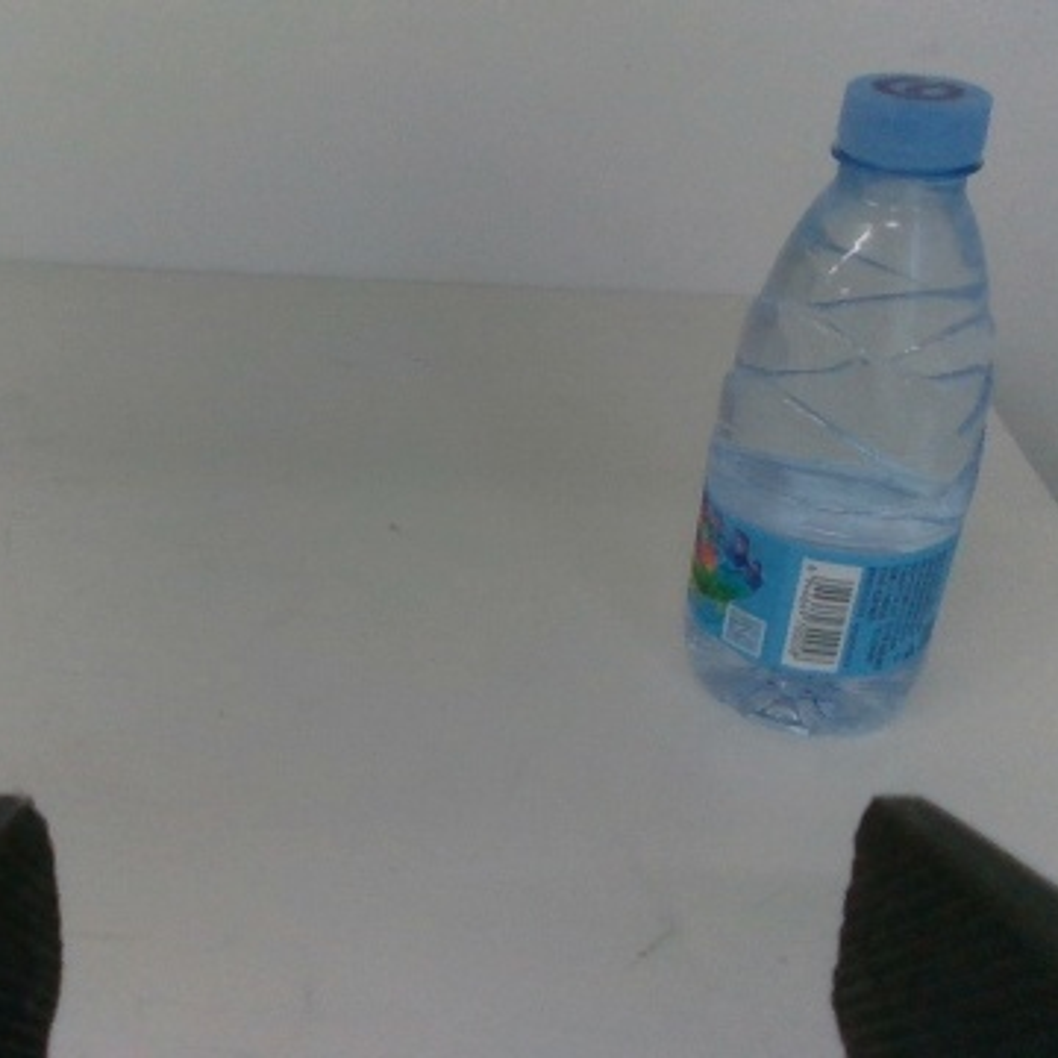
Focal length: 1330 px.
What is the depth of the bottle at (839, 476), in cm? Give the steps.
True size ≈ 16.5 cm
Endpoints: (787, 726), (924, 76)
Apparent size = √((924 − 787)² + (726 − 76)²) = 664 px
Depth = focal length × true size ÷ apparent size = 1330 × 16.5 ÷ 664 = 33.0 cm
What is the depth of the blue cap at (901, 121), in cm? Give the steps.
True size ≈ 3.1 cm
Endpoints: (840, 112), (985, 135)
Apparent size = √((985 − 840)² + (135 − 112)²) = 147 px
Depth = focal length × true size ÷ apparent size = 1330 × 3.1 ÷ 147 = 28.0 cm
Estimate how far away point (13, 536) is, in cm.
43.7
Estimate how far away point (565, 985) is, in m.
0.29
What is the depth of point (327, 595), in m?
0.41
